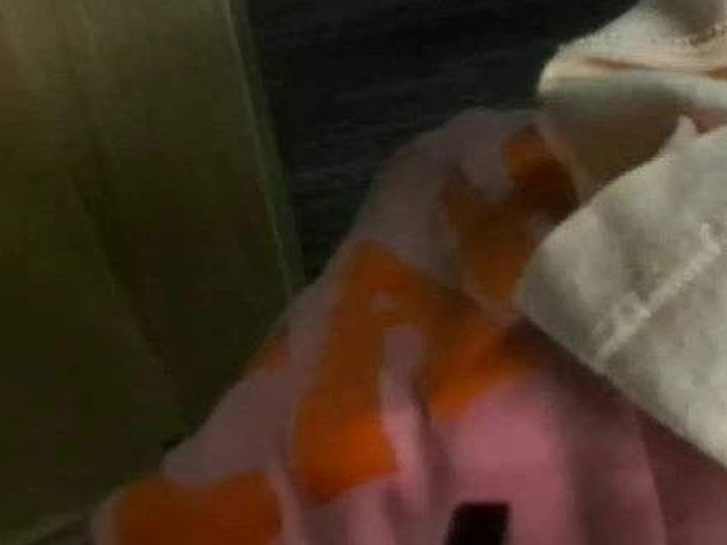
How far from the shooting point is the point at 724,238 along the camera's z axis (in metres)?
0.157

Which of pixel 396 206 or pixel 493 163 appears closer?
pixel 493 163

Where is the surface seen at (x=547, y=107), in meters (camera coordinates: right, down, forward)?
(0.034, -0.030, 0.222)

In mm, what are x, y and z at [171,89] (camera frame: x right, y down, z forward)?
(-82, -81, 580)

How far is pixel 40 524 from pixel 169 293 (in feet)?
0.562

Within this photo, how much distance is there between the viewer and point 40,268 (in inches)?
20.35

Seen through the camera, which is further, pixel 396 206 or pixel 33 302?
pixel 33 302

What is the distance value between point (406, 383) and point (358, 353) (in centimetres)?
2.4

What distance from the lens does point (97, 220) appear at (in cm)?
58.3

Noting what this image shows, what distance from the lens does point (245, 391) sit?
0.757 feet

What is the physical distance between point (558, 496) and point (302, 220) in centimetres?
117.8

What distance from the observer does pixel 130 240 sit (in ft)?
1.919

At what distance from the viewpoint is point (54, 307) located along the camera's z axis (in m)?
0.513

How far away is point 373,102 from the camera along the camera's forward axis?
132.9 cm

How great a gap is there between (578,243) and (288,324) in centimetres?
10.2

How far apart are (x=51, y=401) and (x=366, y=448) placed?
304mm

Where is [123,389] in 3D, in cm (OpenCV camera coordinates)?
(-9.7, 5.0, 53.2)

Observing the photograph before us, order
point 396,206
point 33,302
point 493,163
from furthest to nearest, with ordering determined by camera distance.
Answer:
point 33,302, point 396,206, point 493,163

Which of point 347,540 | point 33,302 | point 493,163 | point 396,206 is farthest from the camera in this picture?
point 33,302

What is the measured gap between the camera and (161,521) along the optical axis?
204 millimetres

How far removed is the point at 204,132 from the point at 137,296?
0.081 m

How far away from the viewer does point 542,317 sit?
180mm
